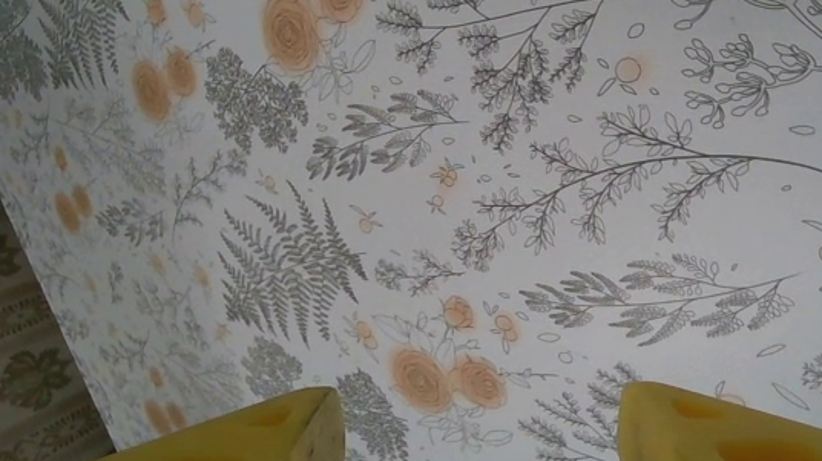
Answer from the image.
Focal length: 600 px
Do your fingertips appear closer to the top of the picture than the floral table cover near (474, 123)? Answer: no
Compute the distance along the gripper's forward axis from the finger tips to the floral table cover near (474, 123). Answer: 169 mm
